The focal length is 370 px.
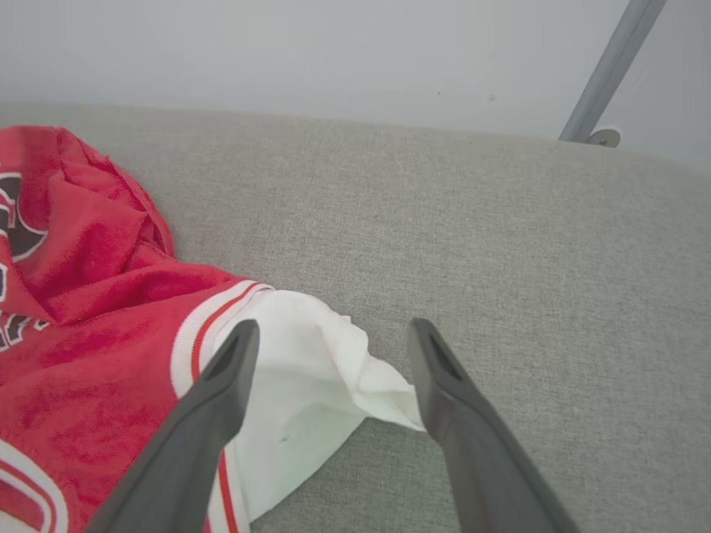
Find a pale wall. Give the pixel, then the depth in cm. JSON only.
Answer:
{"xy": [221, 45], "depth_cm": 43.3}

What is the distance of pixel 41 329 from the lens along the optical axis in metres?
0.167

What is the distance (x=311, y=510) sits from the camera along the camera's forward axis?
16.7 cm

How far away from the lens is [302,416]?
172 mm

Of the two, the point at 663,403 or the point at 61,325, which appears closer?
the point at 61,325

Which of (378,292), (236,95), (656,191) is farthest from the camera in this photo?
(236,95)

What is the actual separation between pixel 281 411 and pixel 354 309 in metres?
0.074

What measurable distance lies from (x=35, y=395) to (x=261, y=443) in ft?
0.357

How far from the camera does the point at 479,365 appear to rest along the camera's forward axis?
0.207 metres

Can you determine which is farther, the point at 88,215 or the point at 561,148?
the point at 561,148

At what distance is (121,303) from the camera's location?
0.176 meters

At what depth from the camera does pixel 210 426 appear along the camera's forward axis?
0.233 ft

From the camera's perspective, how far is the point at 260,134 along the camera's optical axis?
330 millimetres

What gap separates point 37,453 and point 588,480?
0.848ft

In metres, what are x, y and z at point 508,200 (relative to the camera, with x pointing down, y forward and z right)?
(-0.050, 0.289, 0.115)

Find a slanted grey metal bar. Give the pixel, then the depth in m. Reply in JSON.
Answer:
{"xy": [605, 70], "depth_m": 0.454}

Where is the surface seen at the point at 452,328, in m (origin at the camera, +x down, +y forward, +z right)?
(0.036, 0.218, 0.056)

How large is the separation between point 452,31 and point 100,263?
423 mm

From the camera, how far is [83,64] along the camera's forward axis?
45.5 centimetres
